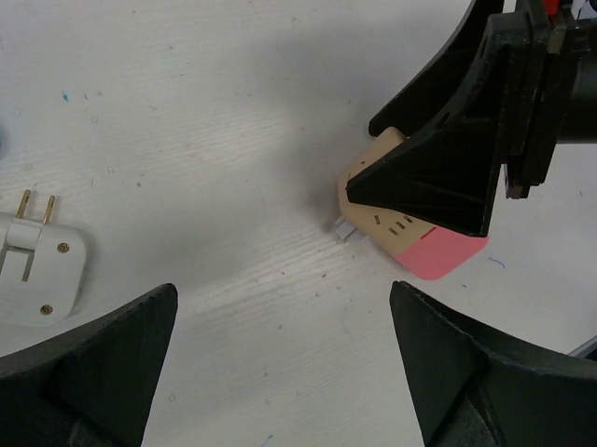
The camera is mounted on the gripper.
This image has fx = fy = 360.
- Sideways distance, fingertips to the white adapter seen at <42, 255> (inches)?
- 5.4 inches to the left
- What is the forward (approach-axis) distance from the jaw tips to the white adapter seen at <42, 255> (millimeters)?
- 41 millimeters
